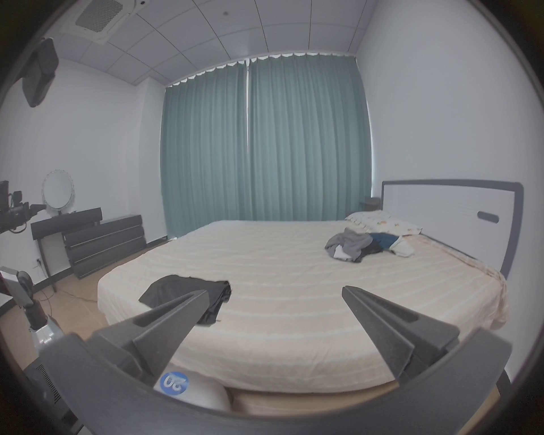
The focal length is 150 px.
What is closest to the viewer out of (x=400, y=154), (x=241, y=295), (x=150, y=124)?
(x=241, y=295)

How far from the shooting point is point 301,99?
5.409ft

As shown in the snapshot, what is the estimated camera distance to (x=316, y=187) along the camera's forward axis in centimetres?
187.6

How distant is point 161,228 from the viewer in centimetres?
222.9

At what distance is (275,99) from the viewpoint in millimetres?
1694

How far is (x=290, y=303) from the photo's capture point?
1.437 ft

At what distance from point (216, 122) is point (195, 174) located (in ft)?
2.789

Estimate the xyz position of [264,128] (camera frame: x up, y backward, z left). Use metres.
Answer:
(1.215, -1.803, 0.095)

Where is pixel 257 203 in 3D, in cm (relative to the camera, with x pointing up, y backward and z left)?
(19.4, -202.6, 19.9)

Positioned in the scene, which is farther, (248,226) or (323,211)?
(323,211)

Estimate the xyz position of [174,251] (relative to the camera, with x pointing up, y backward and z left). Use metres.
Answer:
(-0.219, -0.845, 0.637)

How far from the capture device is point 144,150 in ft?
5.764

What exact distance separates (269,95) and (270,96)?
3.0cm

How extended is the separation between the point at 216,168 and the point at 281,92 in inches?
57.01

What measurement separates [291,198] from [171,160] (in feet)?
6.904

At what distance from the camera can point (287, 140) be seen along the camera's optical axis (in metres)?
1.800

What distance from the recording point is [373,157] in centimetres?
163.2

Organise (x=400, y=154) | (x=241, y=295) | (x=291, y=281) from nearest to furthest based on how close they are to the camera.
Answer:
(x=241, y=295) < (x=291, y=281) < (x=400, y=154)

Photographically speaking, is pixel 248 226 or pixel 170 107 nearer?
pixel 248 226

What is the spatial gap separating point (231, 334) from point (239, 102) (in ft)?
8.098

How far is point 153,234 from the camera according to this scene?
80.94 inches

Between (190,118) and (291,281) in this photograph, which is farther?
(190,118)

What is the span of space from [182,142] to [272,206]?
5.977 feet
